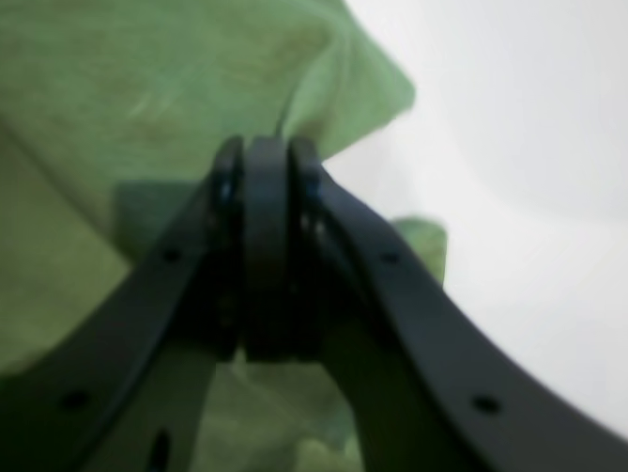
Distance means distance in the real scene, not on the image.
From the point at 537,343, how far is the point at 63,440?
0.201 m

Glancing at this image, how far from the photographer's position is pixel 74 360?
61 mm

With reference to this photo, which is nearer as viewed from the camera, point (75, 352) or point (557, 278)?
point (75, 352)

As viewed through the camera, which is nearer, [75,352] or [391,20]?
[75,352]

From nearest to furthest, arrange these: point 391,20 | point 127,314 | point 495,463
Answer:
point 495,463, point 127,314, point 391,20

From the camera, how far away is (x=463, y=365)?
0.063 m

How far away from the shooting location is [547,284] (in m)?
0.211

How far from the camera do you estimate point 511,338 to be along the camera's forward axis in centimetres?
21.2

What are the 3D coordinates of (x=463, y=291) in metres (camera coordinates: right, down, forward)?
(0.057, 0.021, 0.205)

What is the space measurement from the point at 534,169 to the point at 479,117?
0.031 meters

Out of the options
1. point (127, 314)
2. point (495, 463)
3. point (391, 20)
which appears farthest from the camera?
point (391, 20)

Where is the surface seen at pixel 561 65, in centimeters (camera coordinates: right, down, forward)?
(9.3, -6.5, 19.9)

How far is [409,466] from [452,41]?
163 mm

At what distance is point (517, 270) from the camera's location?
0.683 ft

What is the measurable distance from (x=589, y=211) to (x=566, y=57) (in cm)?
6.0

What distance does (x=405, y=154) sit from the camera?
0.634 feet

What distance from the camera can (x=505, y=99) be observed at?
197 millimetres

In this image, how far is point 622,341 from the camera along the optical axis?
22.1cm

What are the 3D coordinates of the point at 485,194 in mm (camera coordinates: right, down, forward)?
(65, -16, 201)

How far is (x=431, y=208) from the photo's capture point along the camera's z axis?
0.198 m

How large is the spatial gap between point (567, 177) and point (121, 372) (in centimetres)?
19.4

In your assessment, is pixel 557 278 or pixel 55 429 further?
pixel 557 278
